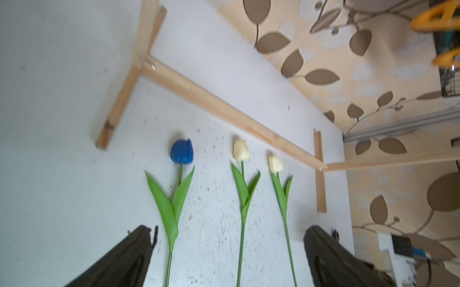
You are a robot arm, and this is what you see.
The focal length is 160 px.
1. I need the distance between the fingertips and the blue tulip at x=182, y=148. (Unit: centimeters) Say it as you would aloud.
nineteen centimetres
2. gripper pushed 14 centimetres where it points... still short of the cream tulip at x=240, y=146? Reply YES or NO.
YES
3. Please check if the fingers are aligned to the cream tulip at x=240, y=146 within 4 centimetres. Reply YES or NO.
NO
